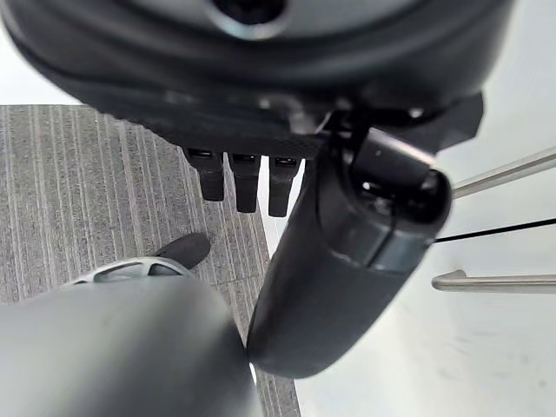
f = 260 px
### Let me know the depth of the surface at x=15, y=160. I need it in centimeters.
55.2 cm

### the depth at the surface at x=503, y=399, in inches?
7.1 in

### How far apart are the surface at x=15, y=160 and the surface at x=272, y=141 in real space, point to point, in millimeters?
750 mm

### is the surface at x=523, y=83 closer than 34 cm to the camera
yes

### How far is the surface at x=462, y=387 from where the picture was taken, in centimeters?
21.0 cm

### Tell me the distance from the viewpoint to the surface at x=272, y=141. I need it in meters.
0.081 m

